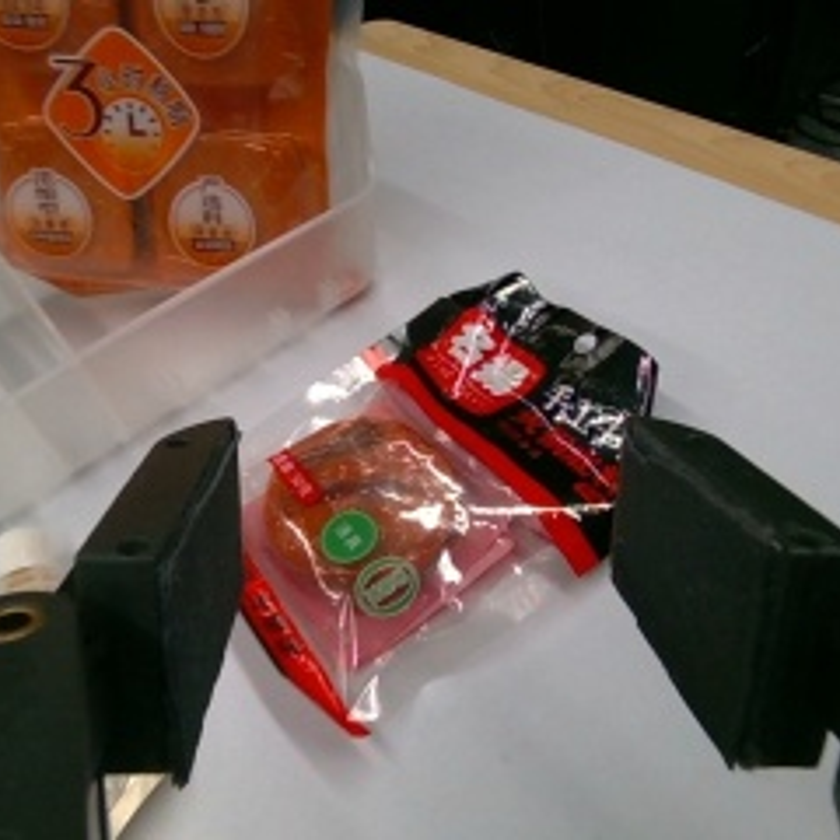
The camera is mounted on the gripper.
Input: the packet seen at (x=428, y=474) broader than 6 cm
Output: Yes.
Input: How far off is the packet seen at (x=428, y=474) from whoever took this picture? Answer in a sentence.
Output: The camera is 23.4 cm from the packet seen at (x=428, y=474).
